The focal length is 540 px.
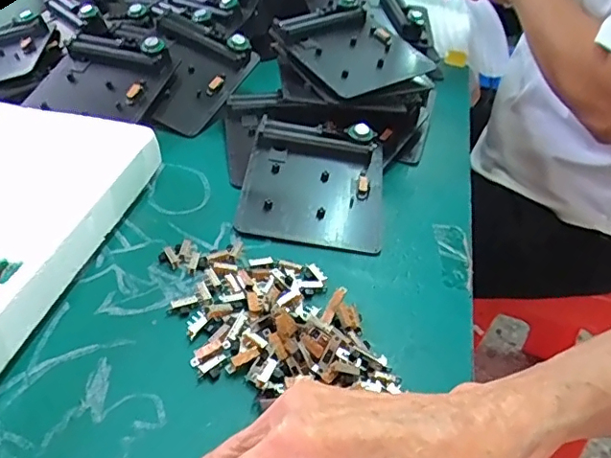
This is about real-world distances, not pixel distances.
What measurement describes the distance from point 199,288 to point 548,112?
1.971ft

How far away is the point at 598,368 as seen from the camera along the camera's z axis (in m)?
0.249

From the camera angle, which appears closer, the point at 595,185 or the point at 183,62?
the point at 183,62

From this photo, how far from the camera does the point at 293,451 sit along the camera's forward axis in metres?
0.183

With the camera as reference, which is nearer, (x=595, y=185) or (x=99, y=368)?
(x=99, y=368)

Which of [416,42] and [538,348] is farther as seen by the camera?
[538,348]

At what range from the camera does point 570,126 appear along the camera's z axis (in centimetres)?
71.5

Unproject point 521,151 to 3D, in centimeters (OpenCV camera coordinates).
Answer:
(30.5, -10.9, 76.9)

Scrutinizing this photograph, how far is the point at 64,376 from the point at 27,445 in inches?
1.58

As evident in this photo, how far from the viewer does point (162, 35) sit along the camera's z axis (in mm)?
566

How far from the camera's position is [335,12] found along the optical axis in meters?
0.560

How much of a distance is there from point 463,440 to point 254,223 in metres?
0.244

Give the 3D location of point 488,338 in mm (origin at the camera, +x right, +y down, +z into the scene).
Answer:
(493, 296, 1465)

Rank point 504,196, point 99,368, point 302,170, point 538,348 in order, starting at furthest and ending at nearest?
point 538,348 > point 504,196 > point 302,170 > point 99,368

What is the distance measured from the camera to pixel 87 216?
341 millimetres

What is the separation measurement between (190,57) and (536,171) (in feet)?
1.585

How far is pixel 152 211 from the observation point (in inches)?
16.18

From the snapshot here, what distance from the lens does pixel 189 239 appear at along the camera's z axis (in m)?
0.390

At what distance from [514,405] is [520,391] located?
0.035 feet

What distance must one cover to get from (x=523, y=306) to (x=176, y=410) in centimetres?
69.9

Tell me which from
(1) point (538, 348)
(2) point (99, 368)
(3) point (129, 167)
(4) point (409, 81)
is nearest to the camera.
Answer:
(2) point (99, 368)

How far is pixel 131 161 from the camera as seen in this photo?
1.290 ft

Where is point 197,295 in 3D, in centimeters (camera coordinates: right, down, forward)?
(-6.8, 4.2, 34.1)
